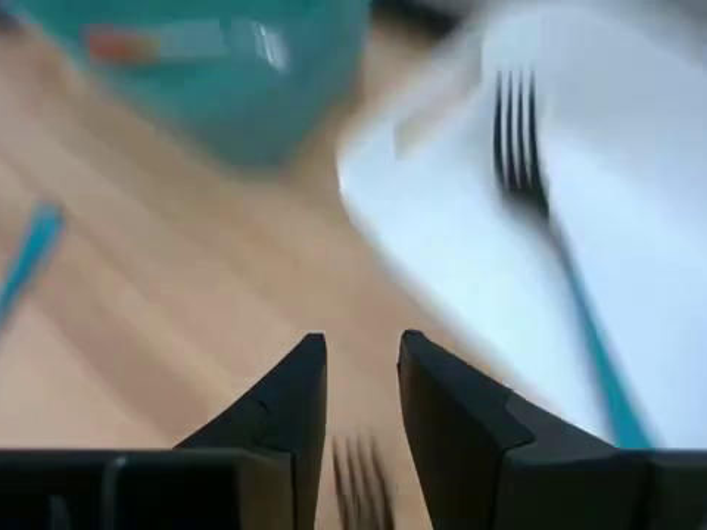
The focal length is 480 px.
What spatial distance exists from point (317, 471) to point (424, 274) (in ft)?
0.55

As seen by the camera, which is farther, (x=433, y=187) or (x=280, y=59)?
(x=280, y=59)

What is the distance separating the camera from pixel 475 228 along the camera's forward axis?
0.25 m

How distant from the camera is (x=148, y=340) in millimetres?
247

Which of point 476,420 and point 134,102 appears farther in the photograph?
point 134,102

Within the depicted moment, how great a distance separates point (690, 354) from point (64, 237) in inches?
13.06

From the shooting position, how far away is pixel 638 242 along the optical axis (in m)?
0.24

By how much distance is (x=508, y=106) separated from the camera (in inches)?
9.66

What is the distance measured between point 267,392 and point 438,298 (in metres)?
0.17

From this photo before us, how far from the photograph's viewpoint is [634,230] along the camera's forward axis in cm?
24.3

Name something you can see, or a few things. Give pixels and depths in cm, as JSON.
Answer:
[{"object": "teal-handled fork", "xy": [544, 206], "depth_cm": 24.6}, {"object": "white bin", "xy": [694, 175], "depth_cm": 22.1}]

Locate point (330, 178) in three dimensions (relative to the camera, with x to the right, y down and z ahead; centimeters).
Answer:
(-1.3, -4.9, 27.2)

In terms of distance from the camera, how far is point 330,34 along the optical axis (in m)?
0.23

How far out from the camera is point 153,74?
308 millimetres

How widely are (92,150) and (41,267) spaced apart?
8.1cm

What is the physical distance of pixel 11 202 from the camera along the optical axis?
11.26 inches

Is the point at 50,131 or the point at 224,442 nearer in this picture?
the point at 224,442

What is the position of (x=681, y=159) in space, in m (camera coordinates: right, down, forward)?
(0.145, -0.047, 0.221)
